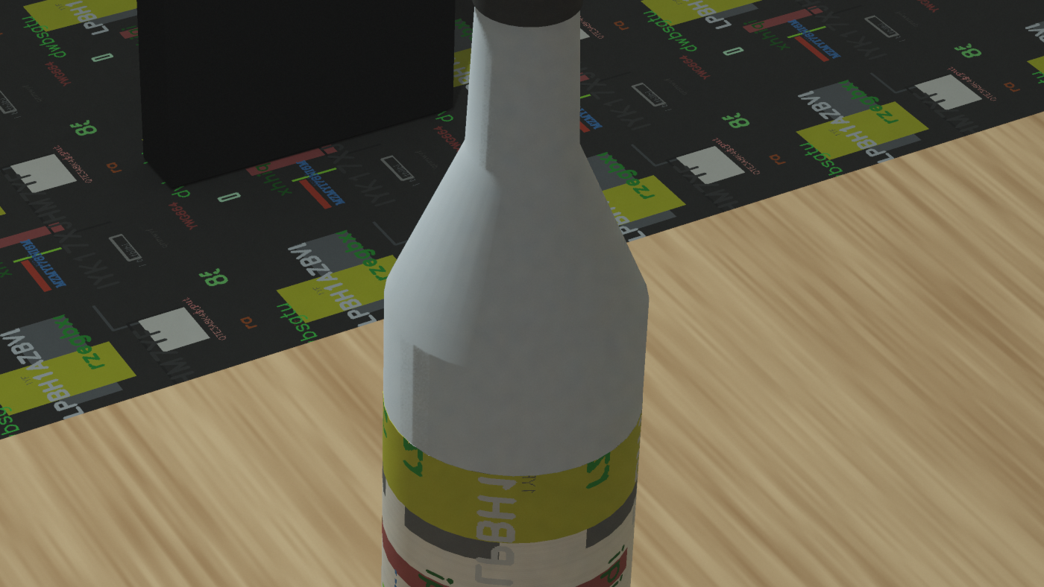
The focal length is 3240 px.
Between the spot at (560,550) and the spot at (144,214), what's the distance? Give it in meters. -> 1.546 meters
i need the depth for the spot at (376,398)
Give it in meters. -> 1.194 meters
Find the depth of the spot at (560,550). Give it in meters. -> 0.939 meters
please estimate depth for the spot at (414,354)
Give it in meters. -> 0.911 meters
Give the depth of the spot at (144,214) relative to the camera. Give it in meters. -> 2.450 meters
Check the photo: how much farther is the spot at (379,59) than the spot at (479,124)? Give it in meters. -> 1.629 meters
